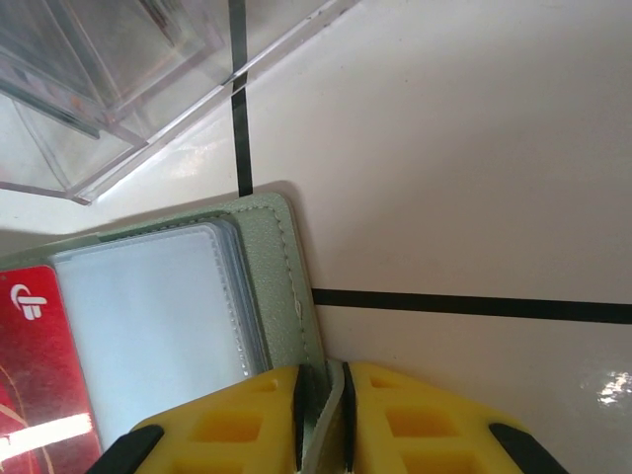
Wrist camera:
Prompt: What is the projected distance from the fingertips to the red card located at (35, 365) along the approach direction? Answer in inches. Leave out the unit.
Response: 0.6

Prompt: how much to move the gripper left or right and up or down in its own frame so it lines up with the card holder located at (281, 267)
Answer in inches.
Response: left: 0.4 / up: 1.0

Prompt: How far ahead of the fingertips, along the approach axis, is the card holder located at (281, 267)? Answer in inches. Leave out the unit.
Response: 0.5

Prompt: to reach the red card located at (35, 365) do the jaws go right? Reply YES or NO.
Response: NO.

